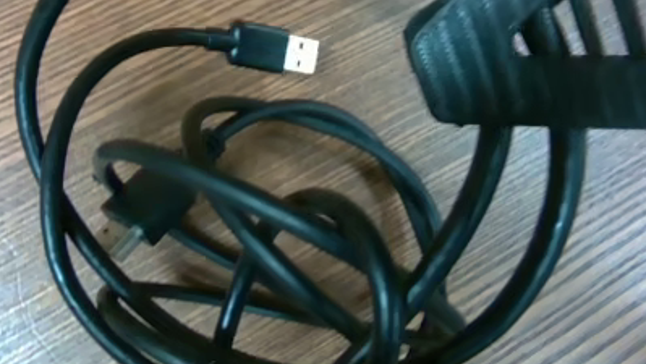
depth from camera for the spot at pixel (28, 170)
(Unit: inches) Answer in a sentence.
The spot at pixel (28, 170) lies at roughly 7.1in from the camera.
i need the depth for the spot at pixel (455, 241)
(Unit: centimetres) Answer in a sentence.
Looking through the camera, the spot at pixel (455, 241) is about 9.7cm away.
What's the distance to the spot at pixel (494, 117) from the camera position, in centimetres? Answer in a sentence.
In camera coordinates, the spot at pixel (494, 117) has a depth of 8.3cm.
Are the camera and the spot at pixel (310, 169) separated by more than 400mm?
no
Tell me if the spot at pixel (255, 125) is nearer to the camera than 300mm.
yes
